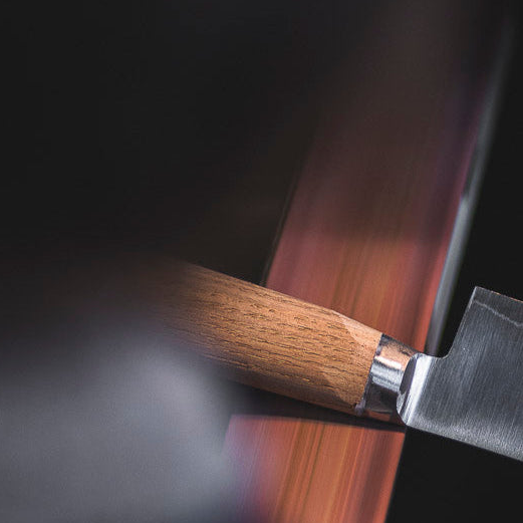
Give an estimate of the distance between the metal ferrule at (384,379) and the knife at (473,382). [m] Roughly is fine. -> 0.03 meters.
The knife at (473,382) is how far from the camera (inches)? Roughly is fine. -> 11 inches.
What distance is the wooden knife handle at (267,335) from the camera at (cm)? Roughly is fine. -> 27 centimeters.
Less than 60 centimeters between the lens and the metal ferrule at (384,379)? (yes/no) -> Yes.
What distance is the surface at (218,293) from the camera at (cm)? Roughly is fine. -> 27 centimeters.
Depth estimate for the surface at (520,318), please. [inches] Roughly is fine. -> 11 inches.
